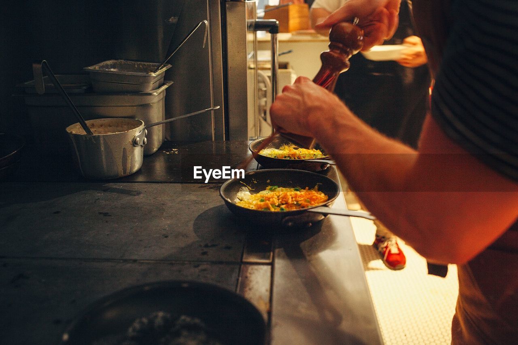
Measured in 3D, the distance from the metal tray seen at 94,108 to the metal saucepan seen at 285,181 is 0.6 m.
The metal tray seen at 94,108 has a depth from the camera of 1.7 m.
Going straight from the metal pot with handle seen at 113,145 to the long metal spoon seen at 59,89 covers 0.2 m.
